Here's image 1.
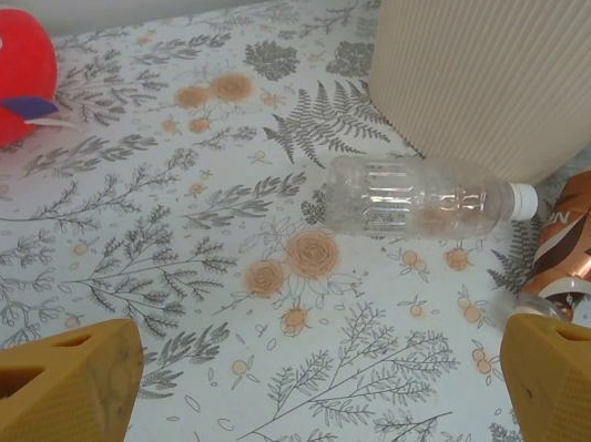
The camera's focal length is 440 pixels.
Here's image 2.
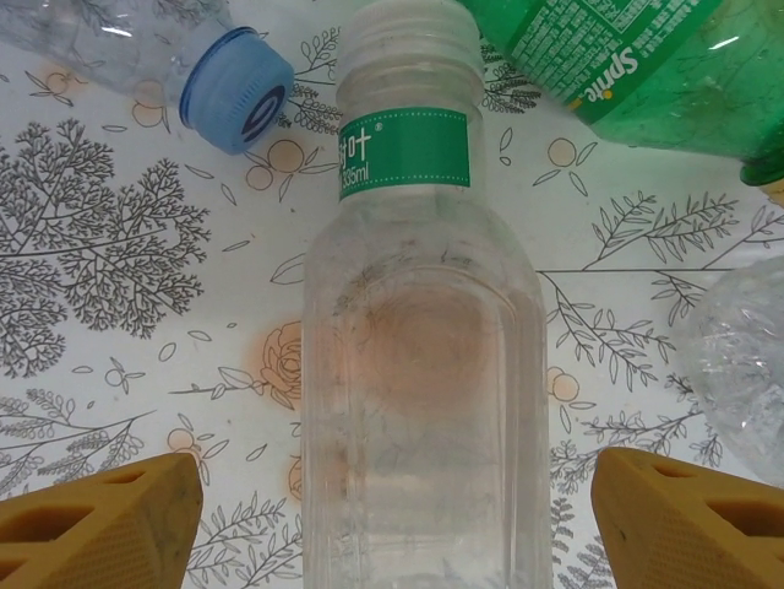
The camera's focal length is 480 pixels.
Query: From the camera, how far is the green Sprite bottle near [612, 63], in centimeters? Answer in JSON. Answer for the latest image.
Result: {"estimate_cm": 10.9}
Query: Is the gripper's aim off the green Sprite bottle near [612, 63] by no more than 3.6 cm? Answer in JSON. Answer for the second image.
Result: {"estimate": false}
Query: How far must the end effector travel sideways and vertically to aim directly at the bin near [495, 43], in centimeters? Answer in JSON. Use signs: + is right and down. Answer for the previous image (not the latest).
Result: {"right_cm": 11.5, "down_cm": -2.8}
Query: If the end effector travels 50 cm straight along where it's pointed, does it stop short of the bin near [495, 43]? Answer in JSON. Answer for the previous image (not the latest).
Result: {"estimate": false}
